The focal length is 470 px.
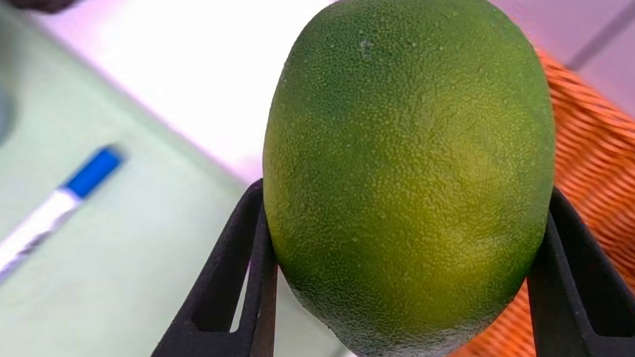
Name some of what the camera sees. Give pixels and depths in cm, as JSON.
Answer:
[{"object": "orange basket", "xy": [632, 213], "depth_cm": 28.7}]

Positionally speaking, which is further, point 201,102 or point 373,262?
point 201,102

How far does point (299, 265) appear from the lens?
0.10 m

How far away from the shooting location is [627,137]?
26.0cm

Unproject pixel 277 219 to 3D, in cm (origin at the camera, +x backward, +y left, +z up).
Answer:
(-9.9, 0.8, -0.9)

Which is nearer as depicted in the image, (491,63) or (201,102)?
(491,63)

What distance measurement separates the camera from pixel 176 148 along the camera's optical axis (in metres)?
0.33

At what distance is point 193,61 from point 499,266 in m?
0.32

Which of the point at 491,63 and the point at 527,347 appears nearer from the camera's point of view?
the point at 491,63

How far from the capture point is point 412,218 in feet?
0.27

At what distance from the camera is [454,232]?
3.21 inches

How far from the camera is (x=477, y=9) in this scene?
0.09 metres

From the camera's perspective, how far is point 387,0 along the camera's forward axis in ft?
0.30

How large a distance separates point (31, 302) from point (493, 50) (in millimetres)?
319

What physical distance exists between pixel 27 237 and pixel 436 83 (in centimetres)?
30.0

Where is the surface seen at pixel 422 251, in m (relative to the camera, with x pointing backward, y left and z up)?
(-0.082, -0.019, -0.013)

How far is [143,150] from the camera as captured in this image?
0.33 meters

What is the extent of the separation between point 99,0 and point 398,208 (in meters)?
0.37
